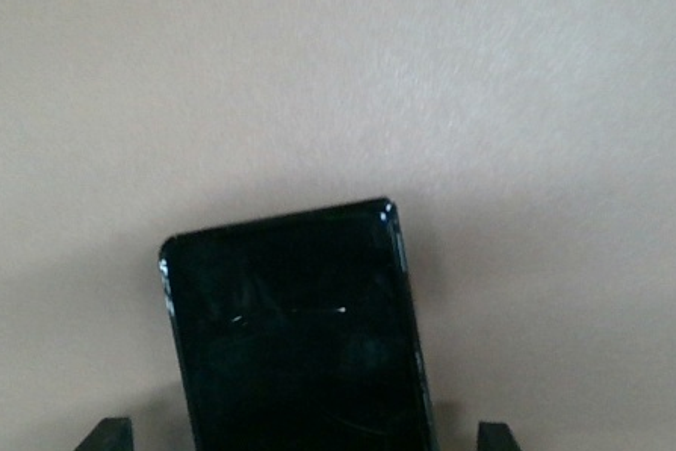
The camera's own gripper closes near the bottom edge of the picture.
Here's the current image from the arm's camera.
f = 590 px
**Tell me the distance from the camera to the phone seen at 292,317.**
Close to 16.1 cm.

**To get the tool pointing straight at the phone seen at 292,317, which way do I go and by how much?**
0.5 cm left and 3.3 cm up, then it's aligned.

